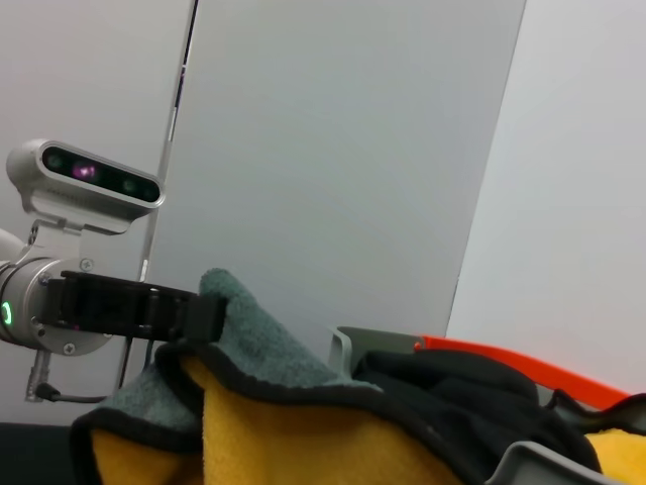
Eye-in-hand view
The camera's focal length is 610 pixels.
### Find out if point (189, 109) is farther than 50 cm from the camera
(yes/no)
Yes

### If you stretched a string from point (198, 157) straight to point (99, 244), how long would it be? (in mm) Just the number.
145

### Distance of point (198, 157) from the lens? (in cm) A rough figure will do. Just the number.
69

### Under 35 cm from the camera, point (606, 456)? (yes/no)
No

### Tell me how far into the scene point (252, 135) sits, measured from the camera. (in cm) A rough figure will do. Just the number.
71

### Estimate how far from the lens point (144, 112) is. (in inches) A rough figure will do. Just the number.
27

